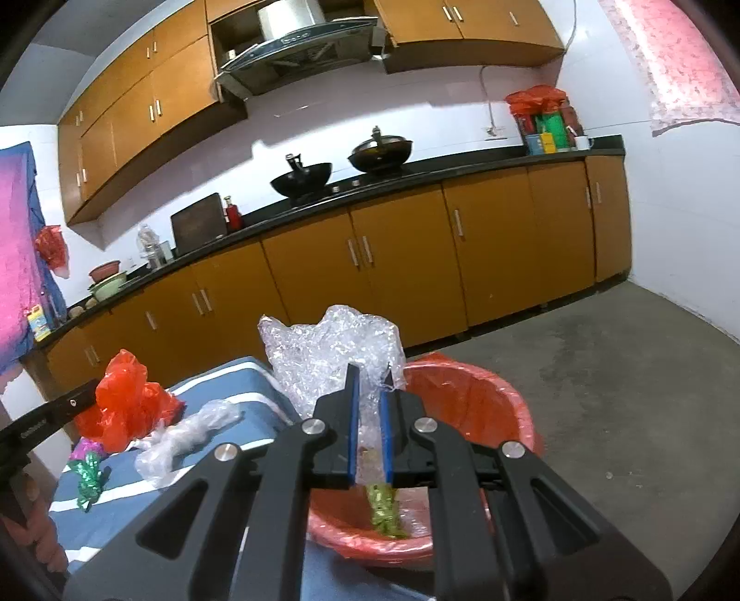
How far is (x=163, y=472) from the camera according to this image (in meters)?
0.258

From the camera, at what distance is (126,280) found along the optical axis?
5.073 ft

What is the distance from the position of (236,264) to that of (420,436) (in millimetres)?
1185

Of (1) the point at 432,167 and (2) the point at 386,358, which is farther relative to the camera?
(1) the point at 432,167

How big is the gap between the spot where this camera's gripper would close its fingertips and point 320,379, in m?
0.024

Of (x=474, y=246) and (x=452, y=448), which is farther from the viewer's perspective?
(x=474, y=246)

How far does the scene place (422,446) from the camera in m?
0.074

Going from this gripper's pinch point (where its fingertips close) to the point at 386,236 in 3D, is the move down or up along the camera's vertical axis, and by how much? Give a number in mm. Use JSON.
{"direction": "up", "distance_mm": 286}

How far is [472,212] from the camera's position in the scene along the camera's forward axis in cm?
103.9

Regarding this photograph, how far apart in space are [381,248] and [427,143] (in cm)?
82.5

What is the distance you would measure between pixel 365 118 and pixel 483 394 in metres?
1.574

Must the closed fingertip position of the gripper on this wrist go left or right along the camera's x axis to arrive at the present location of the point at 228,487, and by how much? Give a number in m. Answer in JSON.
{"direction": "left", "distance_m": 0.036}

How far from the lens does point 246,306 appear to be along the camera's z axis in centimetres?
116.0

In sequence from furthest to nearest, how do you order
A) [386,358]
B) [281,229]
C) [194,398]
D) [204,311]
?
[204,311] > [281,229] > [194,398] > [386,358]

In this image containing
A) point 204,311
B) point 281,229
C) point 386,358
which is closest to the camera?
point 386,358

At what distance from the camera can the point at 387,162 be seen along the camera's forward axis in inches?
46.29

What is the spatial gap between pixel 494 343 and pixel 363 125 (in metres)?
1.339

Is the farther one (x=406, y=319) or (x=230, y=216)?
(x=230, y=216)

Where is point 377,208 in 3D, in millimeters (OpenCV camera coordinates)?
(34, -353, 1035)

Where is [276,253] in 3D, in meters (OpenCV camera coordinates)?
(-0.369, -0.195, 1.086)

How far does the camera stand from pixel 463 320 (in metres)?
1.214

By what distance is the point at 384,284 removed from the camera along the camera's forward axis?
114.1 centimetres

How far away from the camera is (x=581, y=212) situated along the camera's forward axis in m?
1.013

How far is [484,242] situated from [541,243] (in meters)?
0.296

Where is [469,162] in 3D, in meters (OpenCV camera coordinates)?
(0.589, -0.819, 1.450)

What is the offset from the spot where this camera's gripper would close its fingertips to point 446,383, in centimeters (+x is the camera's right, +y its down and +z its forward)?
(10.6, 7.6, 24.3)

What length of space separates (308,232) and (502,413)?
954 millimetres
